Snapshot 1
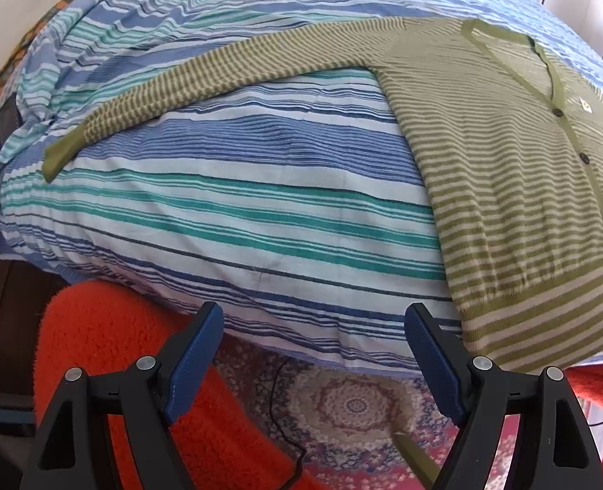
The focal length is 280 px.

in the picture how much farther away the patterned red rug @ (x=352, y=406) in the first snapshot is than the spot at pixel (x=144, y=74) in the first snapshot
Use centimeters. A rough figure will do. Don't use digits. twenty-one centimetres
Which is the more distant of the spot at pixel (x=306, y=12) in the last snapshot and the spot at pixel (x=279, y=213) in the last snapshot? the spot at pixel (x=306, y=12) in the last snapshot
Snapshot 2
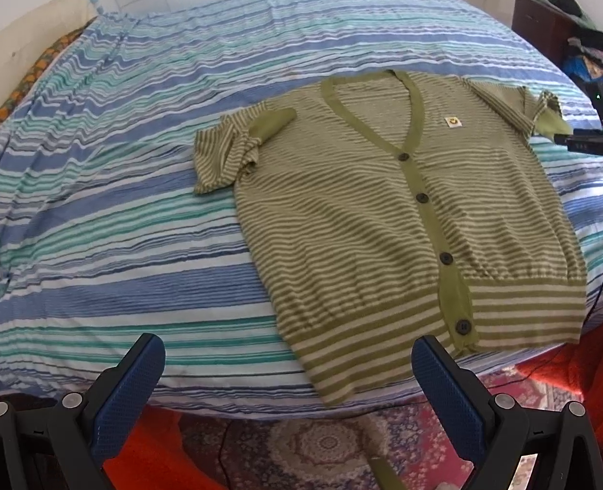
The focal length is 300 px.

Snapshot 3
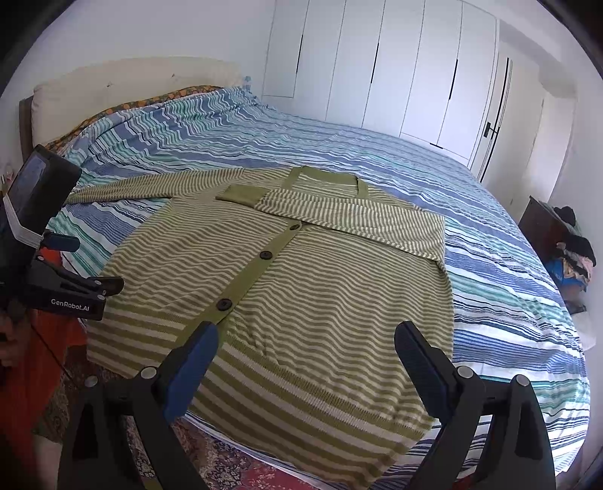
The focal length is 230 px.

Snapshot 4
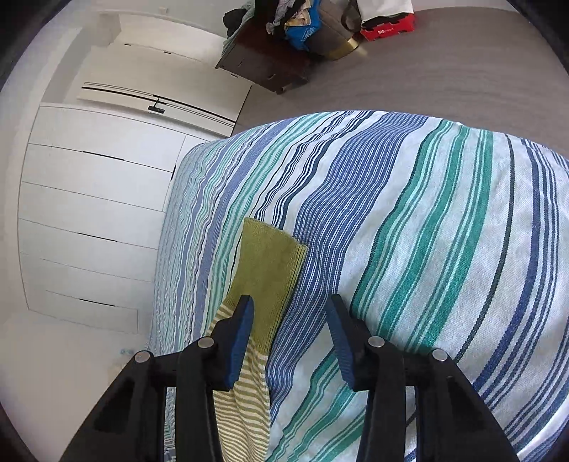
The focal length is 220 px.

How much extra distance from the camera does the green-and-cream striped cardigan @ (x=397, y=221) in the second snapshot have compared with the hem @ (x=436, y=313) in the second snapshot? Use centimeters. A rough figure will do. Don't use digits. six centimetres
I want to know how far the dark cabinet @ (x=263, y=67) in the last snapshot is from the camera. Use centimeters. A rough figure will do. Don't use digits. one hundred one centimetres
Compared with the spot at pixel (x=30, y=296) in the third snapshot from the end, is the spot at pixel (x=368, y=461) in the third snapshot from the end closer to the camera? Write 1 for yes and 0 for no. 0
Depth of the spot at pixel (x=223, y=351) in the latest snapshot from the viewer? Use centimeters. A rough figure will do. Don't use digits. seven centimetres
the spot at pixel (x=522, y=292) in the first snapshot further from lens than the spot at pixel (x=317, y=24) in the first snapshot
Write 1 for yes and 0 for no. 0
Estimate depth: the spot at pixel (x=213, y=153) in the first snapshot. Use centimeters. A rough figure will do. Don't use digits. twenty centimetres
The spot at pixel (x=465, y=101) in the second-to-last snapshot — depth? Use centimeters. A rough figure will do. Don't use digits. one hundred forty-five centimetres
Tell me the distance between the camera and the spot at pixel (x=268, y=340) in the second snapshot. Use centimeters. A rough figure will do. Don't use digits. twenty-nine centimetres
